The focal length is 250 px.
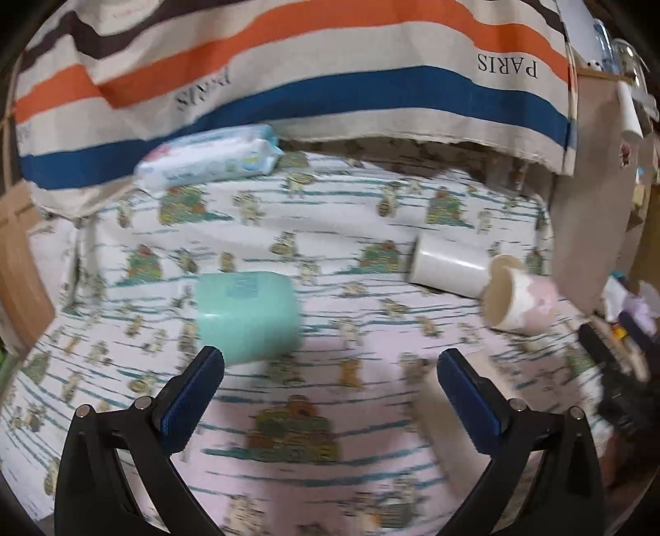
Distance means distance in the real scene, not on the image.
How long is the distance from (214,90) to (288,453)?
1.571ft

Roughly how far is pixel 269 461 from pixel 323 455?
0.04 m

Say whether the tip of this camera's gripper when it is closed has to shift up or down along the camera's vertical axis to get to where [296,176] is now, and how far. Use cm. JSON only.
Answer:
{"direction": "up", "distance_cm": 16.7}

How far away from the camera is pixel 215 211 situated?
31.6 cm

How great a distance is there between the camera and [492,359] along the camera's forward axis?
0.24 m

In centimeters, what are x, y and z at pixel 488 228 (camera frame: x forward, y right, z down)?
(39.8, 29.6, -8.7)

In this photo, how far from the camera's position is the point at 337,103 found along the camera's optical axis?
310 millimetres

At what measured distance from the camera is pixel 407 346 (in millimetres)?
270

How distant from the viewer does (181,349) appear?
9.59 inches

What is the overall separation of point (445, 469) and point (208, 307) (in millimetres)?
236

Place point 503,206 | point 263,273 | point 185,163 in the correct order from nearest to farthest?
point 263,273 → point 185,163 → point 503,206

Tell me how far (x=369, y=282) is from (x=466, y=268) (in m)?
0.14

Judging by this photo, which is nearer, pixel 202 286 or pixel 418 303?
pixel 202 286

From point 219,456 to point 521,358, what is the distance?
34.3 centimetres

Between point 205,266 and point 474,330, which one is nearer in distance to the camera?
point 474,330

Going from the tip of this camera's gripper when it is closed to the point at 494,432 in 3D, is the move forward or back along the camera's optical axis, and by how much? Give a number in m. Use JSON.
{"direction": "back", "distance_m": 0.077}

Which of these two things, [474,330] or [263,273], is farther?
[474,330]

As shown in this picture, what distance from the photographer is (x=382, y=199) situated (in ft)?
1.13

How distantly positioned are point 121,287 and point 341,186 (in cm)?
40.2

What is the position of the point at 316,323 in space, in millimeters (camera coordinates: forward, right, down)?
(298, -15, 57)

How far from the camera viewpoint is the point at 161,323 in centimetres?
27.8

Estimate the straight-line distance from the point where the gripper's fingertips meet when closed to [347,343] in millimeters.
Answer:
149

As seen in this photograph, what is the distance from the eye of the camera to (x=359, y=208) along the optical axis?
34.8cm

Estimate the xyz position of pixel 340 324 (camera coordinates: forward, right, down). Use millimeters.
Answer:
(298, 14, 58)

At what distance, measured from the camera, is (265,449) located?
0.535ft

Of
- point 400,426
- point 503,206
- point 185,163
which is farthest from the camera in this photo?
point 503,206

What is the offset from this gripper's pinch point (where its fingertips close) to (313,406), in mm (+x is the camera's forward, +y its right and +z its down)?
(71, -13, 81)
